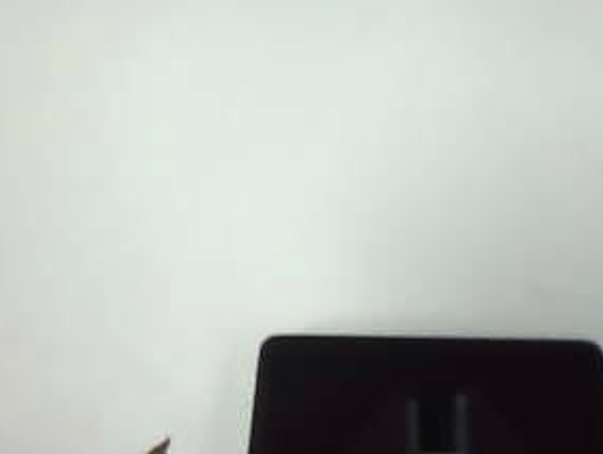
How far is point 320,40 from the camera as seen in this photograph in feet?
0.62

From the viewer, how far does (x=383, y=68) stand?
7.37 inches

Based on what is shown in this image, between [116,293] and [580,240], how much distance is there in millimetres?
80

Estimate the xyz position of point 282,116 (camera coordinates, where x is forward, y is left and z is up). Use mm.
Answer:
(180, 4, 21)

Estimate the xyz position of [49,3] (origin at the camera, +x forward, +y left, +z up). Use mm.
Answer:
(194, 49, 44)

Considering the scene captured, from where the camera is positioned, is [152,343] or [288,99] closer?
[152,343]

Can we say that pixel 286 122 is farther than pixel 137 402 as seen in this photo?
Yes

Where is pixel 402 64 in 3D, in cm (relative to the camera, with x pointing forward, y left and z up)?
(18.8, -2.0, 3.2)

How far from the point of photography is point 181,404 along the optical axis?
0.15 meters

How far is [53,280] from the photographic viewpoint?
161 millimetres

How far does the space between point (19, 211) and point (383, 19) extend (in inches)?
3.12

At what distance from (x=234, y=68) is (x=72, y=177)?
1.46 inches

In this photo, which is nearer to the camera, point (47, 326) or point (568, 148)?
point (47, 326)

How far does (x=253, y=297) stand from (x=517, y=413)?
51mm

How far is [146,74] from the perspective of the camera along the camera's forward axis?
0.605 feet

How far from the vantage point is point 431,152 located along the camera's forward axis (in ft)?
0.58

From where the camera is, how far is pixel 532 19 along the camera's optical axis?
196 mm

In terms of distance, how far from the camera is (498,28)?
0.19m

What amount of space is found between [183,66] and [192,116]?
0.01 m

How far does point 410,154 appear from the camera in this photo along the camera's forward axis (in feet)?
0.58

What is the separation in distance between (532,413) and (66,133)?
3.83 inches
